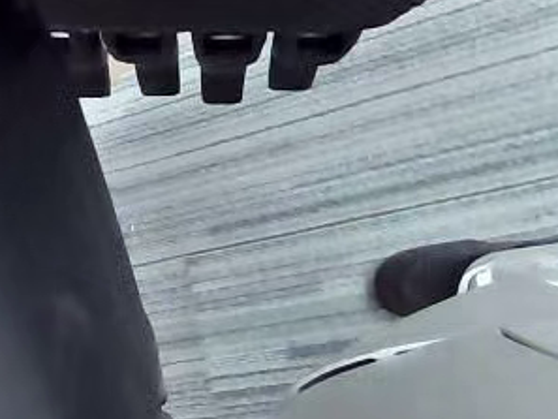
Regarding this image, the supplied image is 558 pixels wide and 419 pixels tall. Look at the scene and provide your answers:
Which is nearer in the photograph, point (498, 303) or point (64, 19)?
point (64, 19)

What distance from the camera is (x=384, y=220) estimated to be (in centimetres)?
59.4

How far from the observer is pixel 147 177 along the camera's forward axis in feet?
2.142

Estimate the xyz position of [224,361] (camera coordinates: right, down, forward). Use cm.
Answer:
(-6.0, 16.5, 62.6)

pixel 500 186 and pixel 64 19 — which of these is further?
pixel 500 186

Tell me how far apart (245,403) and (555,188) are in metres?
0.367

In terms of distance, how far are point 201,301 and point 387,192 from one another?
0.758 feet

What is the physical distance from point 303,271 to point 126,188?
0.229 meters

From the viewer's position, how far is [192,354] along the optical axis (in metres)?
0.635

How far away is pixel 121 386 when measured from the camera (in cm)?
6.5

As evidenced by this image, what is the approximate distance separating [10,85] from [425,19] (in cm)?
59.4

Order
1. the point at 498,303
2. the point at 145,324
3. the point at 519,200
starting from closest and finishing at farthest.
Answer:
1. the point at 145,324
2. the point at 498,303
3. the point at 519,200

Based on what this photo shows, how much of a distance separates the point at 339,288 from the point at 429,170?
147mm

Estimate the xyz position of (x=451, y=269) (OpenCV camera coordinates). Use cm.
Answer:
(15.4, 5.3, 55.4)

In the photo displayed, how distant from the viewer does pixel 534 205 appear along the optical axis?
0.566 metres

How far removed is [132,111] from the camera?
2.166 ft

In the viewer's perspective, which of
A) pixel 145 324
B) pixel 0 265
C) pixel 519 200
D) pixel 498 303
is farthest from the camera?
pixel 519 200

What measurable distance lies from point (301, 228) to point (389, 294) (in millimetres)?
108

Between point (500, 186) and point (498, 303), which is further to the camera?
point (500, 186)

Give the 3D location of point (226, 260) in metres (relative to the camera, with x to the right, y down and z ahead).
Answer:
(-0.059, 0.055, 0.628)

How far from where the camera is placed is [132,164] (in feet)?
2.159

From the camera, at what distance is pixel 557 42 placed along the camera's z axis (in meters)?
0.566

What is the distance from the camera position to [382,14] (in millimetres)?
77
